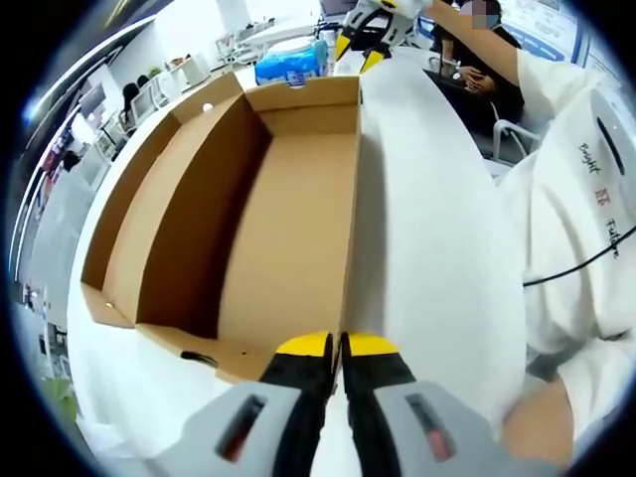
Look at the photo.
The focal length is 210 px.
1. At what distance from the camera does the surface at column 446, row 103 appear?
0.301 m
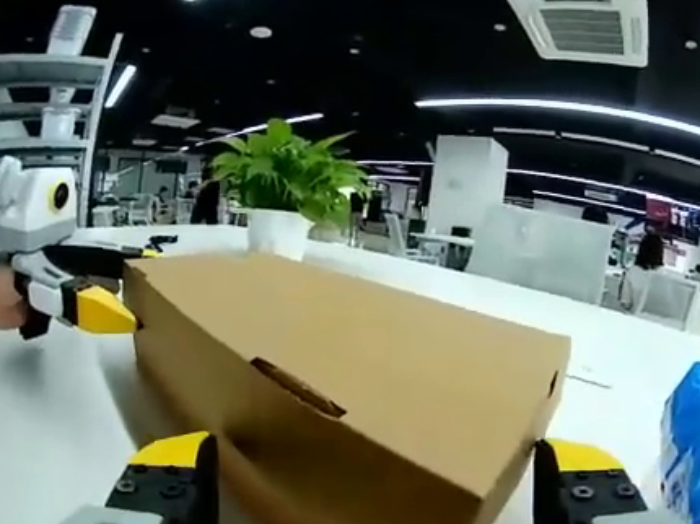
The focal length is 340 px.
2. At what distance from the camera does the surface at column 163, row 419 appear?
0.189 m
